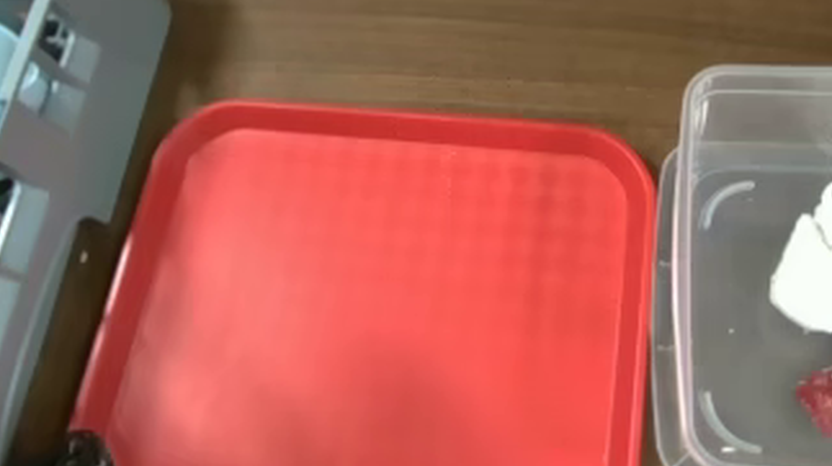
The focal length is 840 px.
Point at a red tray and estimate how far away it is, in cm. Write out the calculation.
Position in the image: (359, 400)
Edge pixels: (91, 361), (642, 391)
Size in the image = √((642 - 91)² + (391 - 361)²) = 552 px
Real size ≈ 30.0 cm
Distance = focal length × real size / size in the image = 840 × 30.0 / 552 = 45.7 cm
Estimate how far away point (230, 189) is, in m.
0.51
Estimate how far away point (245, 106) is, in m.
0.51
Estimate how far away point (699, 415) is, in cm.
42.5
